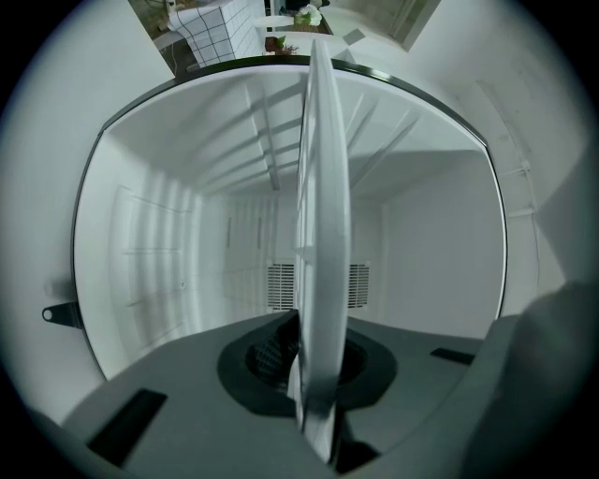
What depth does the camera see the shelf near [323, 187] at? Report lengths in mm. ~49mm.
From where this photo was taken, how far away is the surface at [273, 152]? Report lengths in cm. ~13.8cm.
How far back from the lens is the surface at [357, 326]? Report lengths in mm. ~71mm.
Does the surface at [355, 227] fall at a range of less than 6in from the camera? No.
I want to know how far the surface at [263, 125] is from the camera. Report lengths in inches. ~3.9in.
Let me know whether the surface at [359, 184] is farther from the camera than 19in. No.
